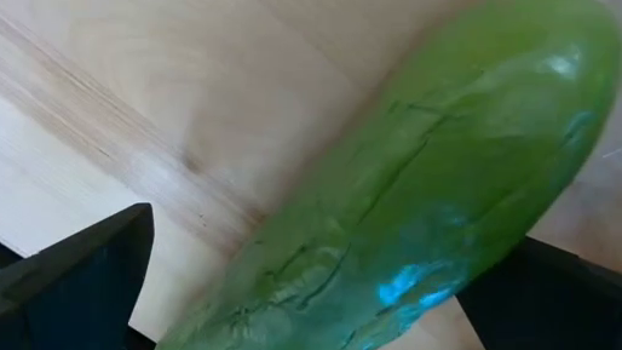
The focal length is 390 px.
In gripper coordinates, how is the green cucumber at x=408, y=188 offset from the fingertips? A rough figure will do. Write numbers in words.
Two centimetres right; two centimetres up; three centimetres back
